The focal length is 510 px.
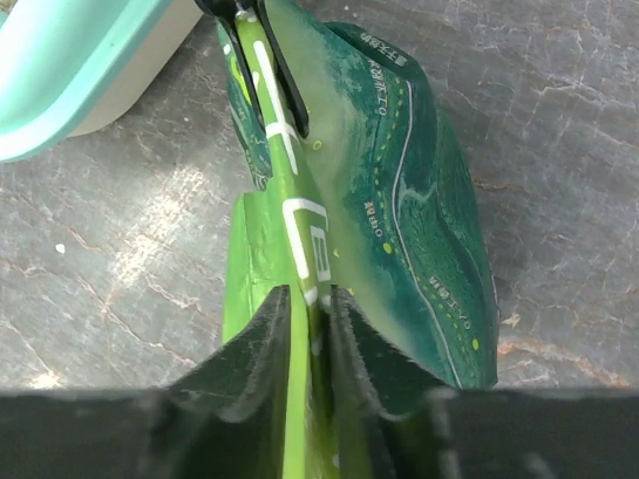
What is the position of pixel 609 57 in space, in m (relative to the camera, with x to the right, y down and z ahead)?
(0.177, -0.111, 0.307)

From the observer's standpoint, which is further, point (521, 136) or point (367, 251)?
point (521, 136)

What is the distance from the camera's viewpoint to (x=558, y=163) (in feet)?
1.036

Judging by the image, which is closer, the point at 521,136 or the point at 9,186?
the point at 521,136

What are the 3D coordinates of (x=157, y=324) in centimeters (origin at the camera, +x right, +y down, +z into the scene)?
(-11.8, 6.3, 36.8)

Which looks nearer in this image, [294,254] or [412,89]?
[294,254]

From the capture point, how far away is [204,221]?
14.01 inches

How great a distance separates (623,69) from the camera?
1.004ft

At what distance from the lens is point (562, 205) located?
317mm

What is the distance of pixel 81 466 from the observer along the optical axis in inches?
1.21

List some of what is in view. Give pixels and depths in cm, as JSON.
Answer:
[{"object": "bag", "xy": [396, 191], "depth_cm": 19.8}]

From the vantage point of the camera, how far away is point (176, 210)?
1.177 feet

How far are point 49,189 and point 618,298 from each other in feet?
1.312

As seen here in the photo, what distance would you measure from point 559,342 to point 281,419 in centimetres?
27.8

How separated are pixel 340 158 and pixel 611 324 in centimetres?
24.2

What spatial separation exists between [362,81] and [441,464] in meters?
0.174

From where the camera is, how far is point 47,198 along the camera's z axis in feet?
1.228

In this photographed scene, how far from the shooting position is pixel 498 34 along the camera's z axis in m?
0.316
